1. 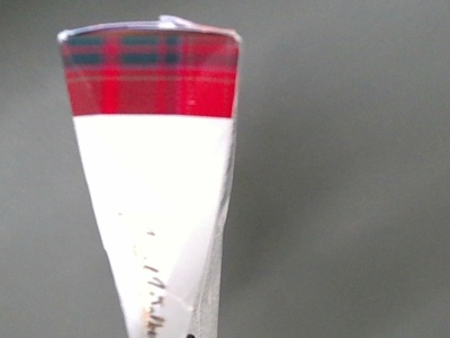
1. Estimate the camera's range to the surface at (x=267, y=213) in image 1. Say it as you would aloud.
Eighteen inches.
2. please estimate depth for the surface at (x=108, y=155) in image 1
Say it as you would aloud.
Five inches.
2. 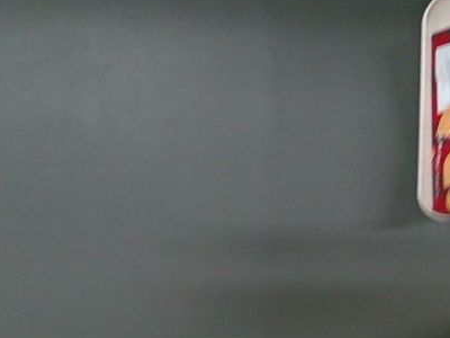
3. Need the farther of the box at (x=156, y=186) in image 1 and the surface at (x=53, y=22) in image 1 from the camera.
The surface at (x=53, y=22) in image 1.
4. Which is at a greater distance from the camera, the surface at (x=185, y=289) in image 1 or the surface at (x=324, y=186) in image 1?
The surface at (x=324, y=186) in image 1.
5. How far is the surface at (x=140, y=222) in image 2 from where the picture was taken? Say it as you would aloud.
Twenty-one inches.
